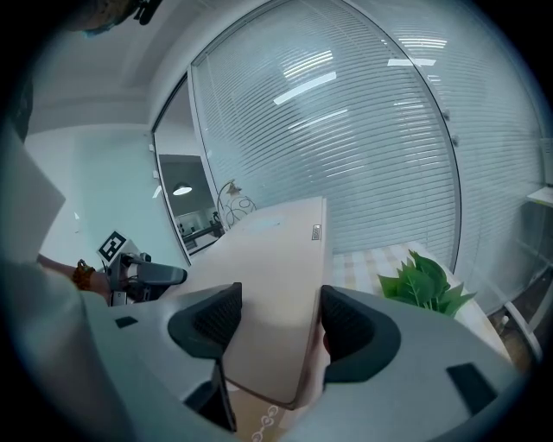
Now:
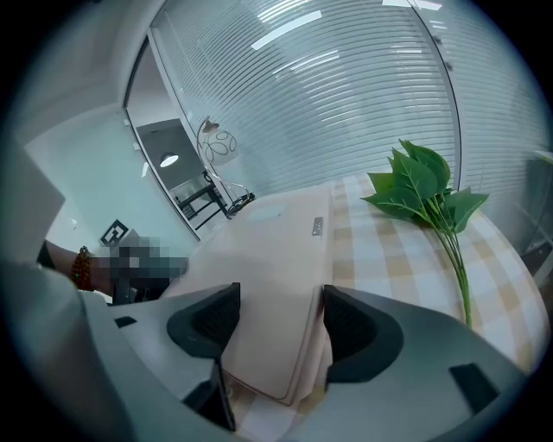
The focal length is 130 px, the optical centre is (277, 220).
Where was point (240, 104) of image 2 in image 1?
[263, 169]
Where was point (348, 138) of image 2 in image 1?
[359, 217]
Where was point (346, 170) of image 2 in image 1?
[354, 245]
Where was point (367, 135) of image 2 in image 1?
[377, 215]
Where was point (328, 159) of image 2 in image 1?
[339, 233]
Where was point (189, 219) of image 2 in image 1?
[189, 252]
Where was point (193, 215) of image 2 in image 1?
[195, 251]
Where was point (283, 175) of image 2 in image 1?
hidden
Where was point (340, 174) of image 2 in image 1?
[349, 248]
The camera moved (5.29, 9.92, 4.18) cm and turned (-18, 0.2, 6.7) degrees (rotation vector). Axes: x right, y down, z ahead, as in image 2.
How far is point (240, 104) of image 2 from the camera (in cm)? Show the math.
Match in image 1: (263, 169)
Lens distortion: too large to triangulate
Estimated depth ≈ 43.0 cm
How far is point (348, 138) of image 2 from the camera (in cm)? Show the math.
Match in image 1: (359, 217)
Lens distortion: too large to triangulate
Estimated depth ≈ 37.4 cm
